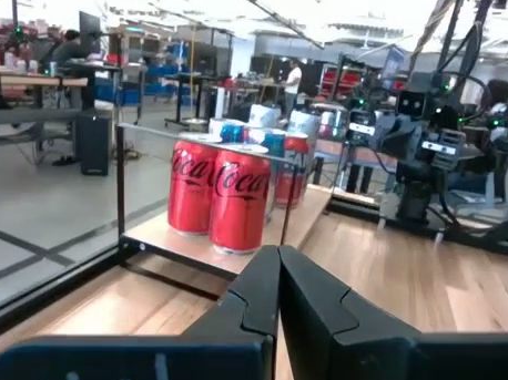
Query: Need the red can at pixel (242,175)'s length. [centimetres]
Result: Approximately 12.6 cm
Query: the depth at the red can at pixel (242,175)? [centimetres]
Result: Approximately 39.9 cm
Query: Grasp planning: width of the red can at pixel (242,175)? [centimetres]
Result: Approximately 6.0 cm
